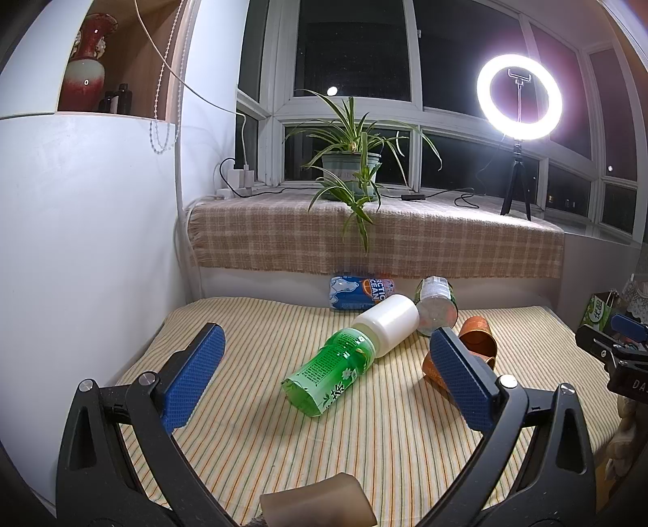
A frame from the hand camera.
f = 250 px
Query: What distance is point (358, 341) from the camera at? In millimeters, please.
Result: Looks like 300 millimeters.
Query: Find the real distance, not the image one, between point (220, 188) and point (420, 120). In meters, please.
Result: About 0.987 meters apart.
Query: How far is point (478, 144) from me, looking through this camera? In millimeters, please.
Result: About 1067 millimeters from the camera.
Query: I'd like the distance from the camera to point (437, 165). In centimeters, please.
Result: About 113.8 centimeters from the camera.
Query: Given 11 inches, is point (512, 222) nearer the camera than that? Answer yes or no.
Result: no
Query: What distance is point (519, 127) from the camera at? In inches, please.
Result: I'd estimate 17.6 inches.
